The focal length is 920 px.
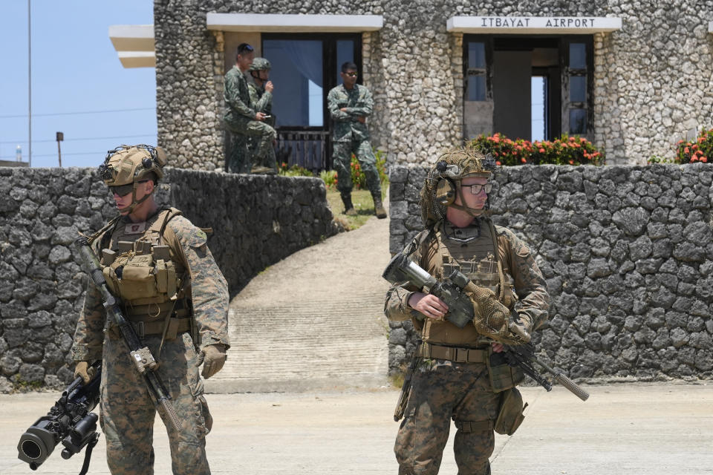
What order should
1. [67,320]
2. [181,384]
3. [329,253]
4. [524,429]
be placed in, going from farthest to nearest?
[329,253] → [67,320] → [524,429] → [181,384]

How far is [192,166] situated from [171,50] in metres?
2.37

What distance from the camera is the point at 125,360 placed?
4723 mm

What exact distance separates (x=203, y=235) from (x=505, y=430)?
187 centimetres

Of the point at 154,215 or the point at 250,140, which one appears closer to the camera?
the point at 154,215

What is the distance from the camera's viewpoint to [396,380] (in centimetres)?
953

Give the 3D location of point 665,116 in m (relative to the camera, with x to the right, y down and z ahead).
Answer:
(6.51, -2.56, 19.38)

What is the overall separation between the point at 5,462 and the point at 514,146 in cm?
772

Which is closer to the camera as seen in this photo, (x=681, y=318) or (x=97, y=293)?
(x=97, y=293)

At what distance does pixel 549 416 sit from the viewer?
8.08 metres

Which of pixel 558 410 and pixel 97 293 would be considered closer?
pixel 97 293

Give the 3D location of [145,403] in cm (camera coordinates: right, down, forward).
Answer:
(-109, 85, 472)

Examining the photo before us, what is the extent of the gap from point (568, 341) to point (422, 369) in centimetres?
522

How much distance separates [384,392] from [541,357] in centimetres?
167

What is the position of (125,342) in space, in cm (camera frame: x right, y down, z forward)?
(-118, 54, 469)

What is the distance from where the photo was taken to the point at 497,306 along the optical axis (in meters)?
4.60

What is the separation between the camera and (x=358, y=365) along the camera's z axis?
32.4 ft

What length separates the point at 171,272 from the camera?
15.5ft

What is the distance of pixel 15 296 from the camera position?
379 inches

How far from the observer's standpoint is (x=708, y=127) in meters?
19.5

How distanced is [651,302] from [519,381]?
17.7 ft

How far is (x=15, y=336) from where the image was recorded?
9633mm

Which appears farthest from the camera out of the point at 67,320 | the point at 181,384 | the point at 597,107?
the point at 597,107
